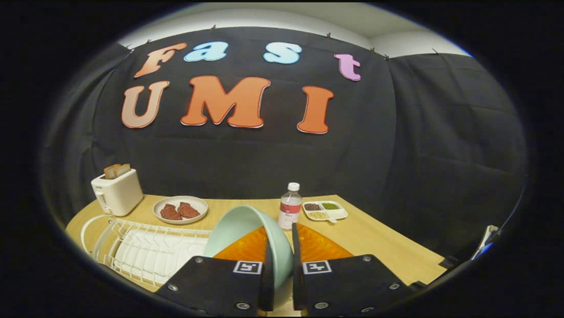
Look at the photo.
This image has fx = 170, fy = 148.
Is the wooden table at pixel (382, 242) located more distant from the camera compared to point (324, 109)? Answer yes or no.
No

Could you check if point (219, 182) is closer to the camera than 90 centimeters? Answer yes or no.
Yes

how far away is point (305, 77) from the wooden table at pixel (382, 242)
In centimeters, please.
79.8 centimeters

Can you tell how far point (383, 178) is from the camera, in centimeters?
87.3 centimeters

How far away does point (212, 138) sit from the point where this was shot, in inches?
24.6 inches

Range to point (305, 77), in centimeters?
66.7 centimeters

